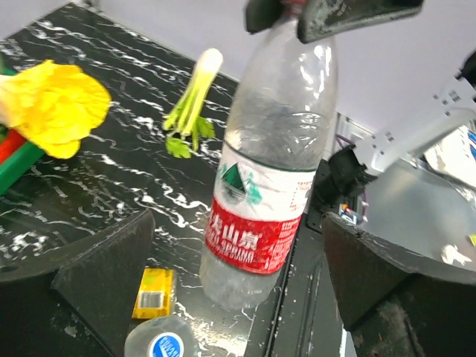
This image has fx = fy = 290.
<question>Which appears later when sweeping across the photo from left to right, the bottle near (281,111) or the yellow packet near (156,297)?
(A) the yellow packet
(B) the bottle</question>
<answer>B</answer>
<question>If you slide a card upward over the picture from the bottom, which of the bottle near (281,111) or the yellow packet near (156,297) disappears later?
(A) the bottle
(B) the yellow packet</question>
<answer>A</answer>
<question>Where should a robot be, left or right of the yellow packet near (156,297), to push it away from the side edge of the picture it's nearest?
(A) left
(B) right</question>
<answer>A</answer>
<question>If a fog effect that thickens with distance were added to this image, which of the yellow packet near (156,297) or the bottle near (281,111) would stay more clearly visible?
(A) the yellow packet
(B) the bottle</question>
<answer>B</answer>
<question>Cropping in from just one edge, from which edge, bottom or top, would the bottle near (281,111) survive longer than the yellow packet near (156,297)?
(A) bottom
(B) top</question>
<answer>A</answer>
